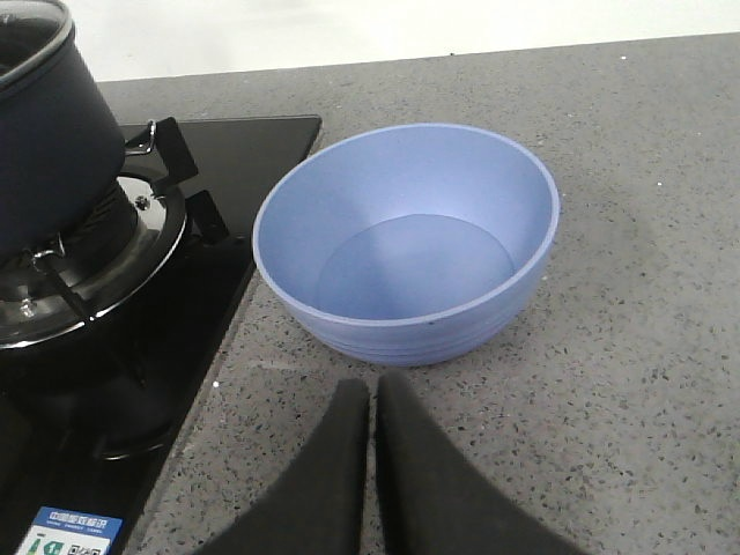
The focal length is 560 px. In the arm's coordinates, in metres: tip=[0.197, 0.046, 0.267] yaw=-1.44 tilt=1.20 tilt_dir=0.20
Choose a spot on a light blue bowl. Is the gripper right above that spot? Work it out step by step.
Light blue bowl: at (404, 244)
Where the gripper would land: below the picture
Offset right in the picture ≈ -0.001 m
Offset up in the picture ≈ 0.198 m
Picture right, in the arm's axes = (cos(yaw), sin(yaw)) = (cos(-1.44), sin(-1.44)) = (0.130, -0.991)
Picture up, in the arm's axes = (-sin(yaw), cos(yaw)) = (0.991, 0.130)
Move = offset right · picture right + offset up · picture up = -0.001 · (0.130, -0.991) + 0.198 · (0.991, 0.130) = (0.196, 0.027) m
Target = tip + move = (0.197, 0.046) + (0.196, 0.027) = (0.393, 0.073) m
Length of the move = √(0.196² + 0.027²) = 0.198 m
Lined up (within 0.02 m)? 0.198 ≥ 0.02, so no
